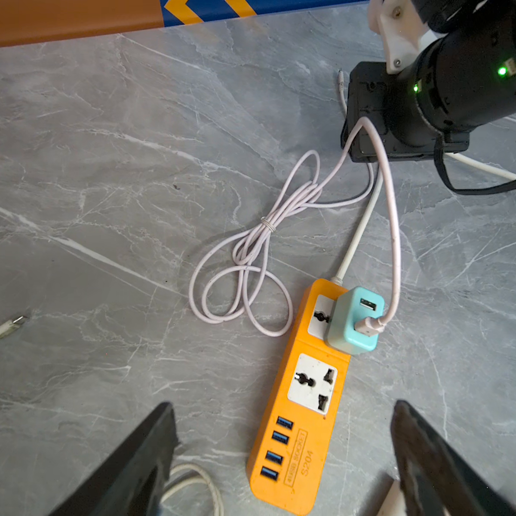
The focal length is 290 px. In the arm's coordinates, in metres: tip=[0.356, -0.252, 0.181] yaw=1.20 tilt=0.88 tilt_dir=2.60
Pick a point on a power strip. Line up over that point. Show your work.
Power strip: at (287, 459)
Going straight down, the gripper lands at: (247, 396)
Error right in the image: about 0.029 m
Error up in the image: about -0.038 m
Image right, in the arm's axes = (cos(yaw), sin(yaw)) = (cos(1.20), sin(1.20)) = (0.362, 0.932)
Image up, in the arm's axes = (-sin(yaw), cos(yaw)) = (-0.932, 0.362)
Move = error right * image right + error up * image up = 0.029 * (0.362, 0.932) + (-0.038) * (-0.932, 0.362) = (0.046, 0.013) m
Target = tip + move = (0.356, -0.252) + (0.046, 0.013) = (0.402, -0.239) m
Length of the move = sqrt(0.046^2 + 0.013^2) = 0.048 m
Already lined up (within 0.02 m)? 0.048 >= 0.02, so no
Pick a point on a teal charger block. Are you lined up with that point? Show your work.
Teal charger block: at (358, 305)
Going straight down, the gripper lands at: (247, 396)
Error right in the image: about 0.072 m
Error up in the image: about 0.057 m
Image right, in the arm's axes = (cos(yaw), sin(yaw)) = (cos(1.20), sin(1.20)) = (0.362, 0.932)
Image up, in the arm's axes = (-sin(yaw), cos(yaw)) = (-0.932, 0.362)
Move = error right * image right + error up * image up = 0.072 * (0.362, 0.932) + 0.057 * (-0.932, 0.362) = (-0.027, 0.088) m
Target = tip + move = (0.356, -0.252) + (-0.027, 0.088) = (0.329, -0.164) m
Length of the move = sqrt((-0.027)^2 + 0.088^2) = 0.092 m
Lined up (within 0.02 m)? 0.092 >= 0.02, so no
